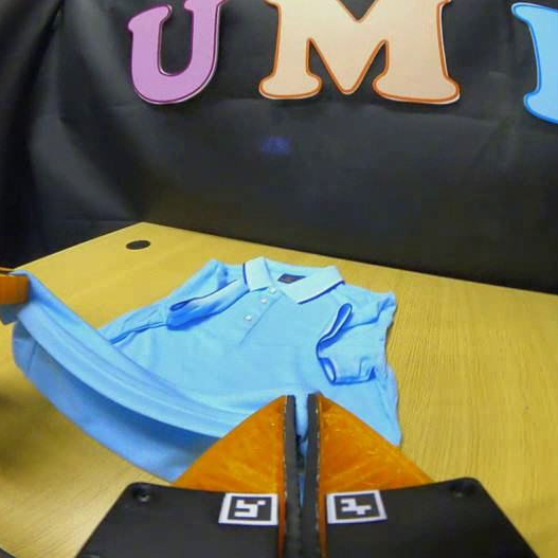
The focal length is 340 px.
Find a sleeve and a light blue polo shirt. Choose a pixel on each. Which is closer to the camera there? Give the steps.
Sleeve: at (352, 346), depth ≈ 36.9 cm
Light blue polo shirt: at (263, 333), depth ≈ 40.8 cm
Compare the depths: 36.9 < 40.8
Answer: sleeve
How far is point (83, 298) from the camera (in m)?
0.449
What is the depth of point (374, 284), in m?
0.558
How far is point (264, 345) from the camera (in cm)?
38.4
